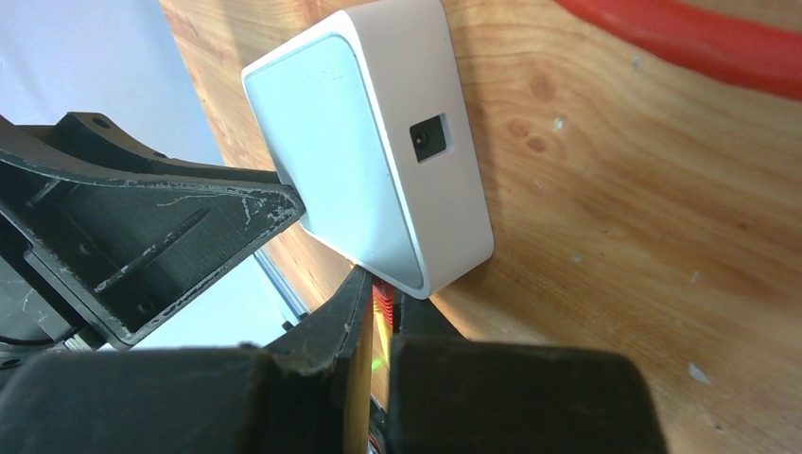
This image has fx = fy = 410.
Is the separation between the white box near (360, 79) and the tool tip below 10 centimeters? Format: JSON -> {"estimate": true}
